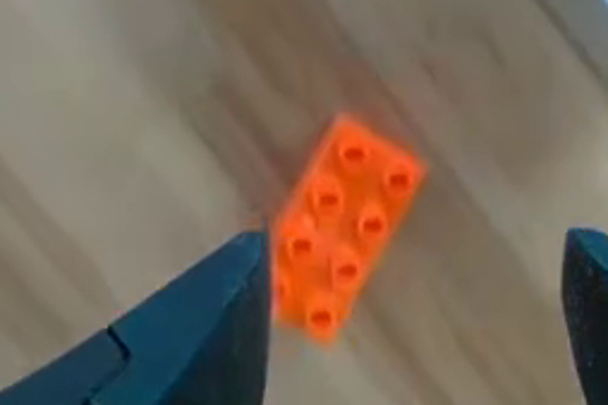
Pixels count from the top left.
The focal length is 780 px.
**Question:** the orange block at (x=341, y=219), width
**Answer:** I'd put it at 3.2 centimeters.

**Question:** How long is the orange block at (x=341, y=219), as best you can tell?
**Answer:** Approximately 6.4 centimeters.

